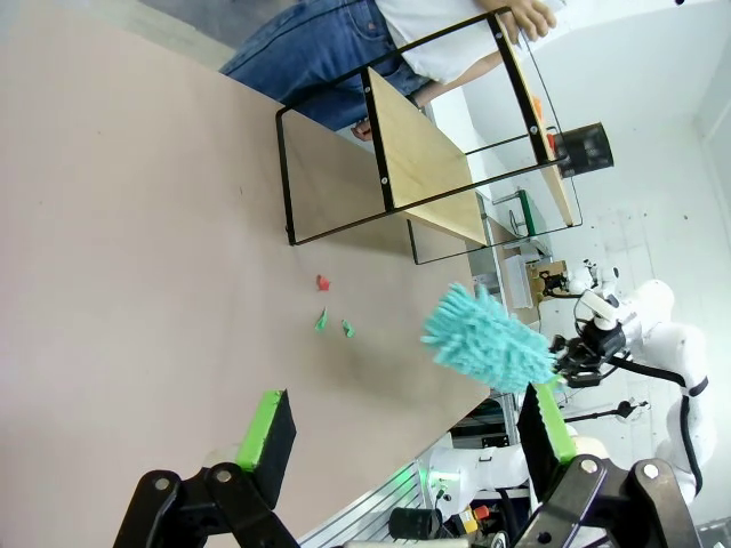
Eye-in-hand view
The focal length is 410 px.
From the camera's point of view, is point <165, 24> more than 8.3 ft away? Return a boolean.
false
Is point <690, 276> farther from the camera than point <314, 284>, or is it the other way around? Tell me briefly.
It's point <690, 276>.
What is the distance between the camera and point <410, 343>? Tell me briefly.
Close to 2.6 ft.
how far apart point <659, 413> and point <314, 284>
Tell me briefly.
roughly 11.5 ft
If I'm looking through this camera, how far away is point <659, 413>? Tell me briefly.
Roughly 8.9 ft.
Tell me if point <634, 27> is beyond 9.6 ft from the camera. Return a boolean.
false
Checking: how far is point <682, 94> from my camera right now? Tell me briefly.
It's about 7.2 ft away.
